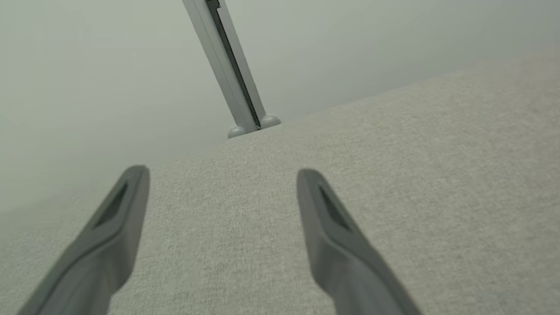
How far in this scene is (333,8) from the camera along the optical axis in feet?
2.156

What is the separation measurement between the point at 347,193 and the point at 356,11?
46.4 centimetres

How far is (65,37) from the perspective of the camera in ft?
2.166

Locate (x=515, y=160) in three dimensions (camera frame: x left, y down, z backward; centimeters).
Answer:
(-16.2, 0.2, -28.1)

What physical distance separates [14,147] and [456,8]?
0.933 m

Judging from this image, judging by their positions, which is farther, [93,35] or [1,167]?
[1,167]

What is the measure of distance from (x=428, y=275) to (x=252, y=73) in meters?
0.564

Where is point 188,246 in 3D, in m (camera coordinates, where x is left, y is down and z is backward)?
(0.074, 0.072, -0.297)

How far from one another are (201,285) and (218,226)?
0.059 meters

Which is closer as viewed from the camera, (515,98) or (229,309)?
(229,309)

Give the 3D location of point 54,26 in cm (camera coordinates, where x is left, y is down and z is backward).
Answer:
(42.1, -24.8, -64.9)

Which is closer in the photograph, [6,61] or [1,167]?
[6,61]

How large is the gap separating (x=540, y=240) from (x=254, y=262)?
0.551 ft

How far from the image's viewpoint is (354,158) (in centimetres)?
33.6

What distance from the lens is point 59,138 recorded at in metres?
0.772

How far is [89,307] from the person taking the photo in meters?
0.065

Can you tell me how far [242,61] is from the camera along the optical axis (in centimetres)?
70.2

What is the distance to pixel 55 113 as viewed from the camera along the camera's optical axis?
0.740 metres

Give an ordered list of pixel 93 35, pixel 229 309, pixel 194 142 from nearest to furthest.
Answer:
pixel 229 309
pixel 93 35
pixel 194 142

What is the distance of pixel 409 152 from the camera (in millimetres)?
322

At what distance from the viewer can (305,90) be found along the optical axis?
738 millimetres

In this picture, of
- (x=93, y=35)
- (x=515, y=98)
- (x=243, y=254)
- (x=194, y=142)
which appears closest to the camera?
(x=243, y=254)

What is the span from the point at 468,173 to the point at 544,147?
0.056 metres
